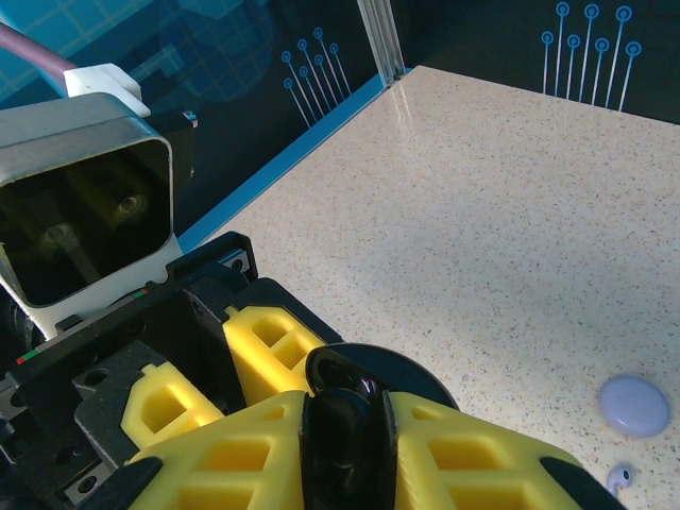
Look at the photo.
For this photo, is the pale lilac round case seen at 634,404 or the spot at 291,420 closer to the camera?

Pretty sure it's the spot at 291,420.

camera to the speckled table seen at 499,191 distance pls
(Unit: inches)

Roughly 21.3 inches from the viewpoint.

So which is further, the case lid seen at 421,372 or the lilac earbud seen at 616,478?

Farther: the lilac earbud

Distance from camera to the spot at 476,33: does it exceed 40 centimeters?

yes

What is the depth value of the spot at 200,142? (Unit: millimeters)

Looks like 684 millimeters.

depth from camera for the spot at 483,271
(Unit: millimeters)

Estimated at 479 millimeters.

